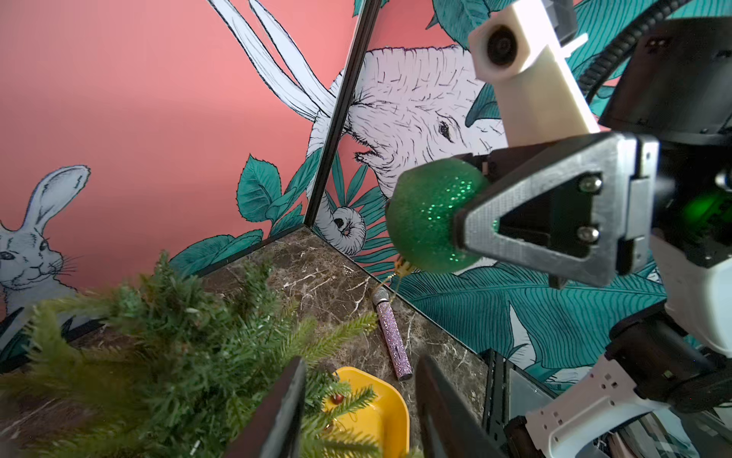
How far must I translate sideways so my jaws align with the glittery green ball at 435,186?
A) right: 34 mm
B) left: 34 mm
Answer:
A
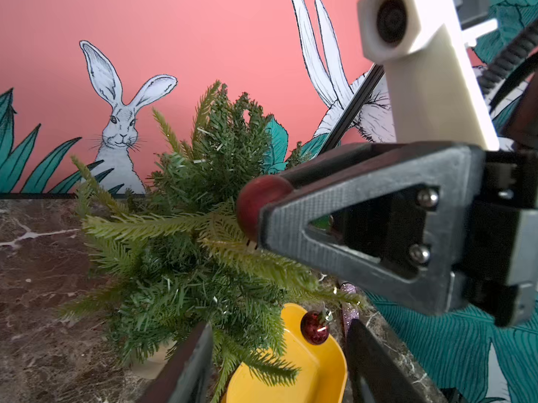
How far must I translate sideways so my jaws align with the shiny red ball at 268,188? Report lengths in millimeters.
Answer:
Left: 4 mm.
